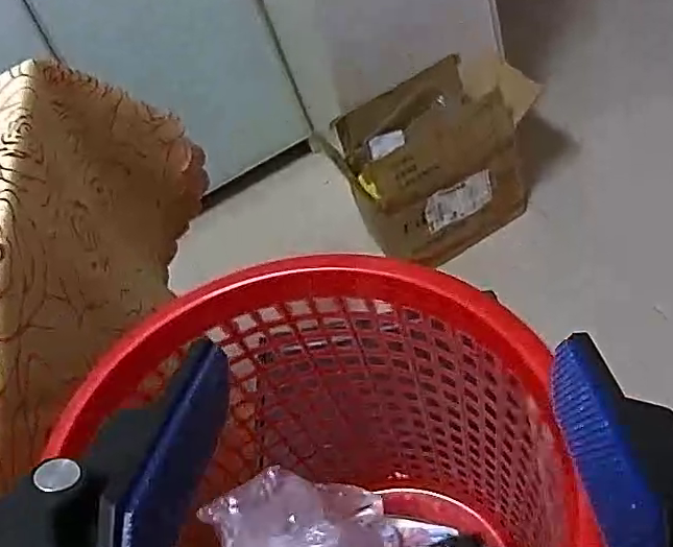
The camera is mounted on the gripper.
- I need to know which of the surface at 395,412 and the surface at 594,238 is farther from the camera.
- The surface at 594,238 is more distant.
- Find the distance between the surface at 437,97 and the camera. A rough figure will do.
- About 105cm from the camera.
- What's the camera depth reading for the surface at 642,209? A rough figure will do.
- It's about 104cm away.
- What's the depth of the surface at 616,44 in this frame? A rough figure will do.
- Its depth is about 135cm.
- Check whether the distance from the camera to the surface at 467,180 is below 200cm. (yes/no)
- Yes
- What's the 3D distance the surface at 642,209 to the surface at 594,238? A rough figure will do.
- roughly 11cm
